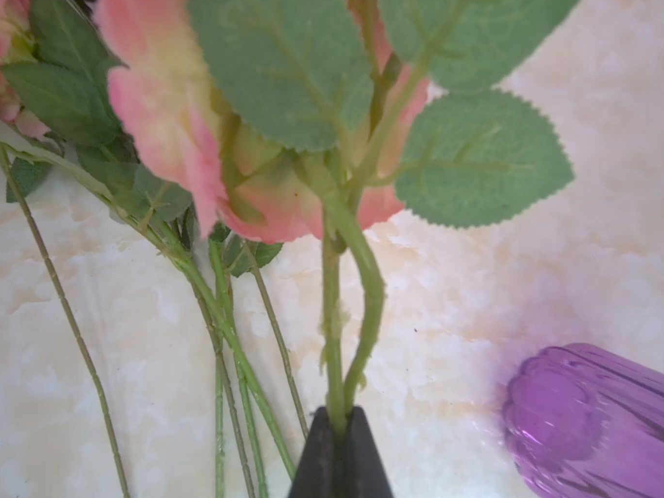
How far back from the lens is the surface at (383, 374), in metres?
0.243 m
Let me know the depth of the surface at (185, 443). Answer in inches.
9.0 in
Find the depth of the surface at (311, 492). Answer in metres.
0.066 m
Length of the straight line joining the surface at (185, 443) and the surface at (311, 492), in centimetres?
20.5 cm
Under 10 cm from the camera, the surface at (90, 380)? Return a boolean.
False
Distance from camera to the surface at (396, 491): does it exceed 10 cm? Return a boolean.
True
